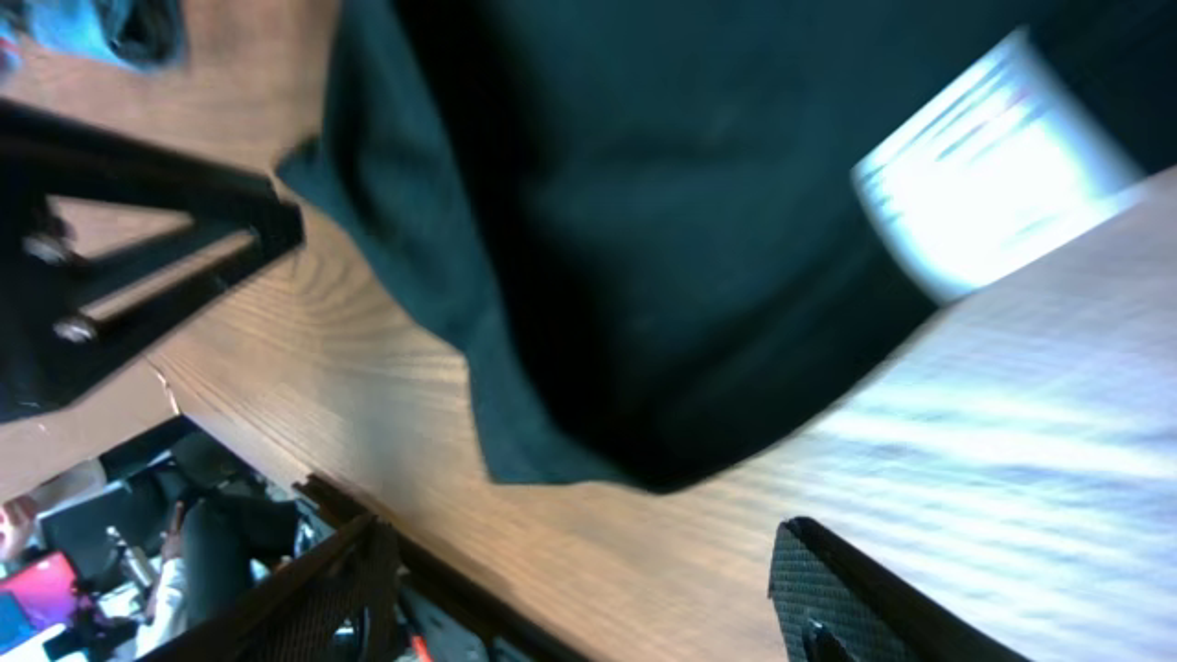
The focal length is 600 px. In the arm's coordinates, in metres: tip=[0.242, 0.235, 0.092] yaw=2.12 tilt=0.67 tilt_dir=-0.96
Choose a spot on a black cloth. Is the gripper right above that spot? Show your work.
Black cloth: at (578, 162)
Where the gripper would land: (801, 334)
Error right in the image ~ -0.084 m
Error up in the image ~ 0.034 m
Image right, in the arm's axes = (cos(yaw), sin(yaw)) = (cos(2.12), sin(2.12)) = (-0.522, 0.853)
Image up, in the arm's axes = (-sin(yaw), cos(yaw)) = (-0.853, -0.522)
Move = error right * image right + error up * image up = -0.084 * (-0.522, 0.853) + 0.034 * (-0.853, -0.522) = (0.015, -0.089) m
Target = tip + move = (0.242, 0.235) + (0.015, -0.089) = (0.257, 0.146) m
Length of the move = sqrt(0.015**2 + (-0.089)**2) = 0.090 m
Lined up (within 0.02 m)? 0.090 >= 0.02, so no
